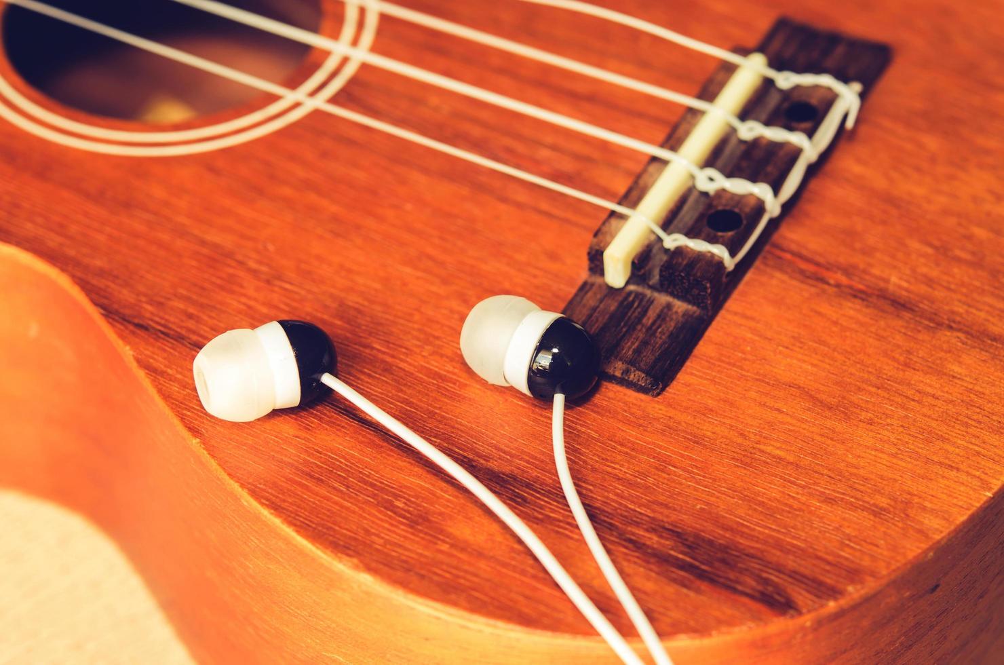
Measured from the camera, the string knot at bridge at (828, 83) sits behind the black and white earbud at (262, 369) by 45 millimetres.
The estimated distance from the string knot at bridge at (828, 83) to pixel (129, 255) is 121 millimetres.
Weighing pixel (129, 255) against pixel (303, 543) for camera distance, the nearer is pixel (303, 543).
